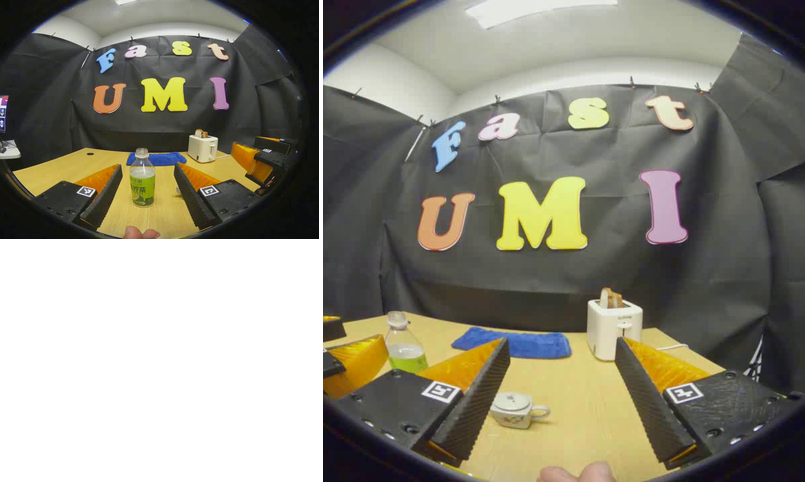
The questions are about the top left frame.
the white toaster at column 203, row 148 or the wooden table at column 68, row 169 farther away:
white toaster
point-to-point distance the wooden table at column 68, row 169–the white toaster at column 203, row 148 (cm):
67
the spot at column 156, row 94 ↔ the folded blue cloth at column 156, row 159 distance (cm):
49
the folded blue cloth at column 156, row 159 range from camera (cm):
55
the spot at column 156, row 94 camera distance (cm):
75
